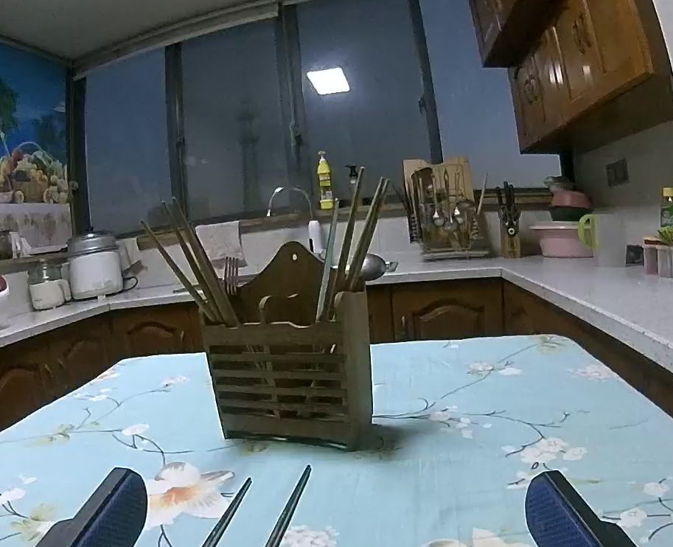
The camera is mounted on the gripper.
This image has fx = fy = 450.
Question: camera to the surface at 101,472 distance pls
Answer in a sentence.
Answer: The surface at 101,472 sits about 35.3 cm away.

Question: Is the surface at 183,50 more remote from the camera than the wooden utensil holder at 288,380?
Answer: Yes.

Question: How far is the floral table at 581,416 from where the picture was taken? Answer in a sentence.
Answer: I'd estimate 37.6 cm.

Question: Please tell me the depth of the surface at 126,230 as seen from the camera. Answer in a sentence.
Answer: It's about 233.9 cm away.

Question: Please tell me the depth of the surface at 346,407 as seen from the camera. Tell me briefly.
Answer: Somewhere near 37.8 cm.

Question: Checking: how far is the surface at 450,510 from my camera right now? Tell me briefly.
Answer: Approximately 26.6 cm.

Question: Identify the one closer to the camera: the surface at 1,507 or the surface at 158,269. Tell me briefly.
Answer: Looks like the surface at 1,507.

